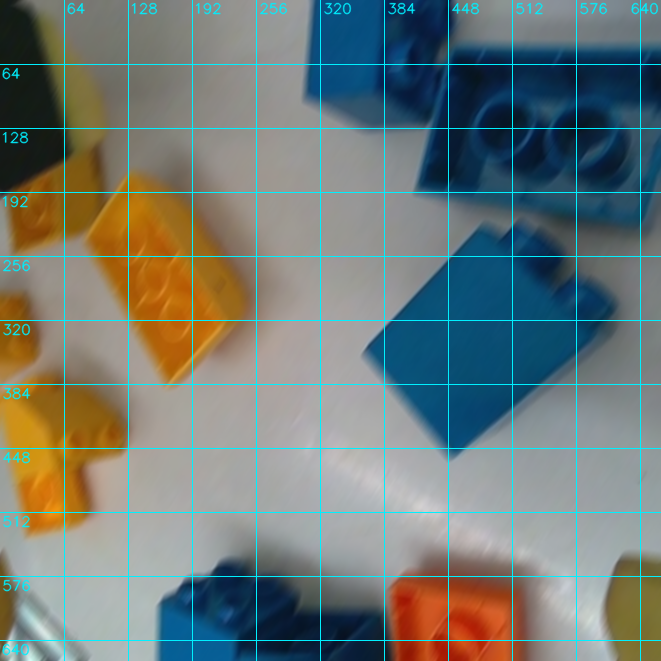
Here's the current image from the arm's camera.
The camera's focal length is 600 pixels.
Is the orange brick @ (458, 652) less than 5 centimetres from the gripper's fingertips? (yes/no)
No
